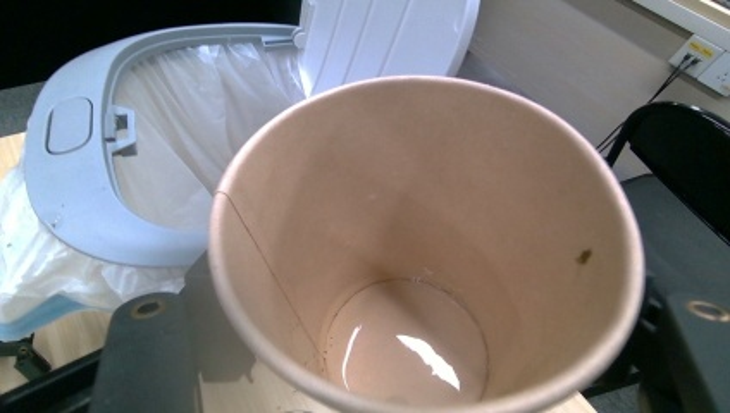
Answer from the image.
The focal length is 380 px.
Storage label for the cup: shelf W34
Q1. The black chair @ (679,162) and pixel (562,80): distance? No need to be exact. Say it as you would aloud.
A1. eight hundred twenty-five millimetres

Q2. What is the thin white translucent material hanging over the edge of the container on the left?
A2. A plastic bin liner

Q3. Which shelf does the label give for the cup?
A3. Shelf W34

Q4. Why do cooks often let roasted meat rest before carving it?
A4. Resting helps the meat hold on to its juices, so less runs out when it is cut.

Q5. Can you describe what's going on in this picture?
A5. The wrist or gripper camera looks down into a large, light brown paper cup with a small dark spot on its inside wall. Behind it is an open bin with a grey-blue rim and a white plastic liner. A black chair and a wall socket with a plug in it can be seen on the right.

